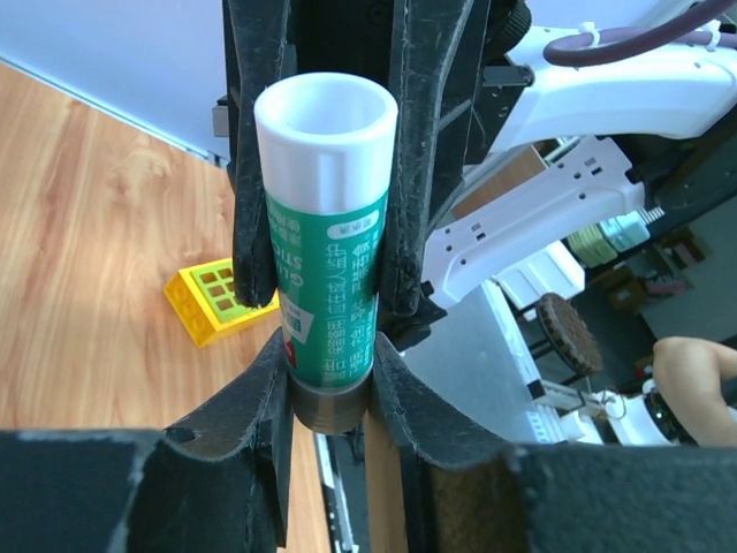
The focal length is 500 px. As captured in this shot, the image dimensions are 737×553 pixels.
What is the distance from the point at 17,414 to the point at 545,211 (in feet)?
1.36

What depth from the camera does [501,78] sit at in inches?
10.23

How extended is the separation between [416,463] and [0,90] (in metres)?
0.53

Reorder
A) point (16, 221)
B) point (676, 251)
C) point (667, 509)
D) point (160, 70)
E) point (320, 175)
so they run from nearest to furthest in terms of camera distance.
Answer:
1. point (667, 509)
2. point (320, 175)
3. point (16, 221)
4. point (160, 70)
5. point (676, 251)

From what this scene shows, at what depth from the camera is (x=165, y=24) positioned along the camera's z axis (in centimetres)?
53.3

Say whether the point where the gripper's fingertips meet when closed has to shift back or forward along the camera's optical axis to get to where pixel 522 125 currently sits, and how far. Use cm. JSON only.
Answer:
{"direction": "forward", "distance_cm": 14.4}

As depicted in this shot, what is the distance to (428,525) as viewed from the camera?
0.06 metres

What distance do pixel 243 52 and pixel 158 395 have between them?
0.34 meters

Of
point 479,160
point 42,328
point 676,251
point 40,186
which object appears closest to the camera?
point 479,160

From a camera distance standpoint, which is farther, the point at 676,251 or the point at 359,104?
the point at 676,251

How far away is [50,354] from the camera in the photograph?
0.33m

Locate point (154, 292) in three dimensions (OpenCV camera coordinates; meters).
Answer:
(-0.189, 0.014, 0.429)

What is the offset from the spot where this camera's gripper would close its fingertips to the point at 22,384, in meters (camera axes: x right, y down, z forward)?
(-0.216, 0.052, 0.161)

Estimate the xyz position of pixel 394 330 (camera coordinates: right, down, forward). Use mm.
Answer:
(24, 51, 474)

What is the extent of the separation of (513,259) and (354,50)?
0.35m

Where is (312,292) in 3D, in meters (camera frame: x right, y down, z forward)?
(-0.009, 0.003, 0.083)

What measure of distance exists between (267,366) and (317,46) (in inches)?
3.51

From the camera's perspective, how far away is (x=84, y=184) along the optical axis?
438mm

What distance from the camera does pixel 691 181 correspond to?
385mm

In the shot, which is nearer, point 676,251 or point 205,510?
point 205,510

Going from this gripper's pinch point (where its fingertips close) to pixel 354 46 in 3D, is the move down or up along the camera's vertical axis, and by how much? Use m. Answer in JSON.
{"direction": "up", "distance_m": 0.082}

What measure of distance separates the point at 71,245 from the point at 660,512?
0.45 m

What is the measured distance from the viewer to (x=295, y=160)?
6.4 cm

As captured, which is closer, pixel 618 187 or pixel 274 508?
pixel 274 508

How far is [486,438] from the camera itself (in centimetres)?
7.5

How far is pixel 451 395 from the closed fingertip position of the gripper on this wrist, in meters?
0.57

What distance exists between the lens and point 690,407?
94.3cm
